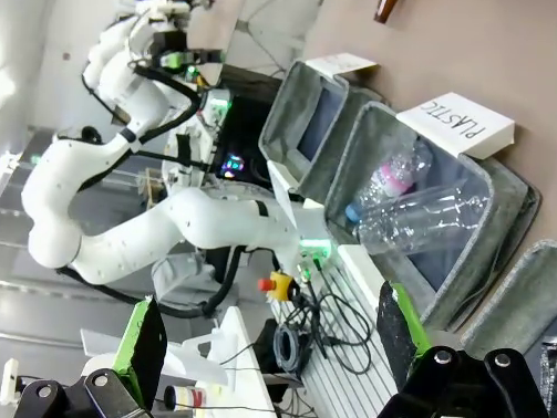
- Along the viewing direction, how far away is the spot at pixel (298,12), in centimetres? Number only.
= 228.1
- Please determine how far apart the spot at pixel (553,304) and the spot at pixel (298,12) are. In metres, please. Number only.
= 2.334
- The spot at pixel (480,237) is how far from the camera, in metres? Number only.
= 0.384
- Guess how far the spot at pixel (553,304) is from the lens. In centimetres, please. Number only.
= 35.2
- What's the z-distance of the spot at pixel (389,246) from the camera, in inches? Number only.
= 23.2
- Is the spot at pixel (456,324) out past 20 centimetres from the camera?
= yes
